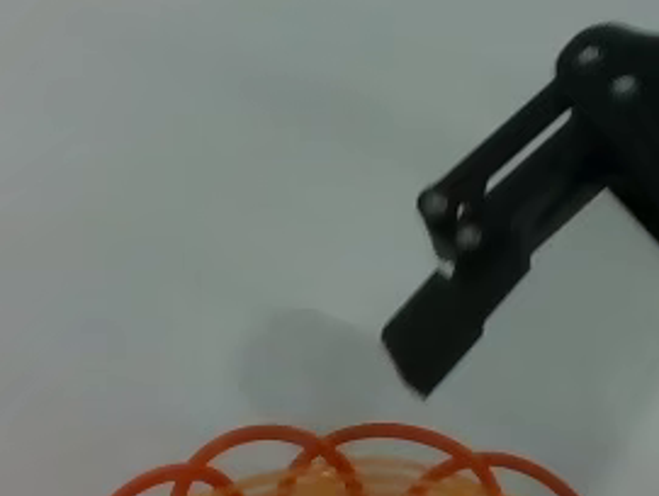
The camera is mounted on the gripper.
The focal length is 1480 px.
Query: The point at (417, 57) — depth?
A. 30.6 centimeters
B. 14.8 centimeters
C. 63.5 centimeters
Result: C
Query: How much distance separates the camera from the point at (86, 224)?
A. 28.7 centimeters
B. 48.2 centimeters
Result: B
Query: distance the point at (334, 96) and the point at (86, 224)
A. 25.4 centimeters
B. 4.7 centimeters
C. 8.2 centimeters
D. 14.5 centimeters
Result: D
